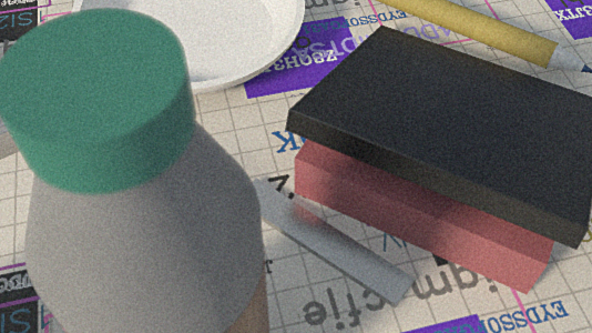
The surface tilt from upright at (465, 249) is 0 deg.
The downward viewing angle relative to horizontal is 54 deg.
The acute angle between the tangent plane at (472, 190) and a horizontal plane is 70 deg.
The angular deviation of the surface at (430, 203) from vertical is 90 deg.
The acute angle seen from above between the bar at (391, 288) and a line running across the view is 37 deg.
